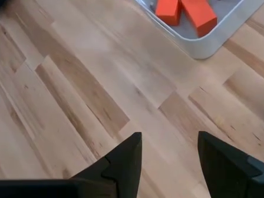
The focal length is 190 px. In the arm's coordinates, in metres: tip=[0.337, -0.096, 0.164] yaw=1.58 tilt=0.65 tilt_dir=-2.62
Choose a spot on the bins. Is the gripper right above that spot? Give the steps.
Bins: at (199, 46)
Where the gripper would land: (205, 142)
Error right in the image ≈ 0.005 m (measured parallel to the ground, though from here the point appears left of the landing spot)
Error up in the image ≈ 0.115 m
Image right, in the arm's axes = (cos(yaw), sin(yaw)) = (cos(1.58), sin(1.58)) = (-0.009, 1.000)
Image up, in the arm's axes = (-sin(yaw), cos(yaw)) = (-1.000, -0.009)
Move = error right · image right + error up · image up = 0.005 · (-0.009, 1.000) + 0.115 · (-1.000, -0.009) = (-0.115, 0.004) m
Target = tip + move = (0.337, -0.096) + (-0.115, 0.004) = (0.222, -0.092) m
Distance to move = √((-0.115)² + 0.004²) = 0.115 m
Lined up (within 0.02 m)? 0.115 ≥ 0.02, so no
